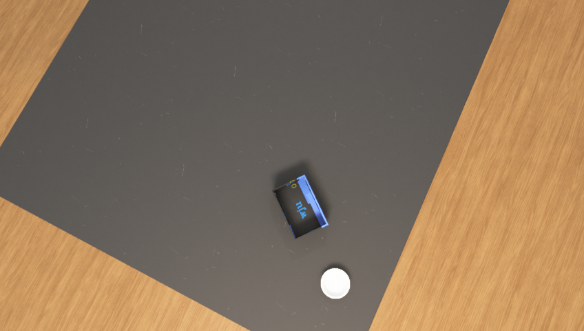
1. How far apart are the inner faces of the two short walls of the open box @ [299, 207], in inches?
approx. 3.8 in
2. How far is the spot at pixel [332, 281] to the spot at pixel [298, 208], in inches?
approx. 5.8 in
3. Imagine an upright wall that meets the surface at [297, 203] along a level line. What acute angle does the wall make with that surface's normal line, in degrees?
approx. 0°
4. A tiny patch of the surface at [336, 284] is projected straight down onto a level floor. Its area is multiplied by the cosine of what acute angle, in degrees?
approx. 0°
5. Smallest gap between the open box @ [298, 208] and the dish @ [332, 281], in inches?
approx. 3.0 in
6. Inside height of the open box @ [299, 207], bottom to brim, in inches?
approx. 1.2 in
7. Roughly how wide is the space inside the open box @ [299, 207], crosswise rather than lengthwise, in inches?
approx. 2.5 in
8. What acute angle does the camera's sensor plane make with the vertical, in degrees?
approx. 81°
